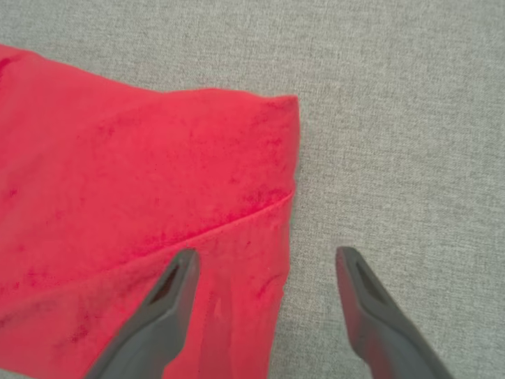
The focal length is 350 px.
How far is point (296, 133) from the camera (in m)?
0.158
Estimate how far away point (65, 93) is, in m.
0.166
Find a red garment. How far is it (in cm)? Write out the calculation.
Pixel: (93, 174)
Edge pixels: (38, 377), (92, 74)
Size in pixels = √((92 − 38)² + (377 − 74)²) = 308 px
True size ≈ 14.6 cm
Depth = focal length × true size ÷ size in pixels = 350 × 14.6 ÷ 308 = 16.6 cm
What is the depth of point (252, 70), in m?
0.190
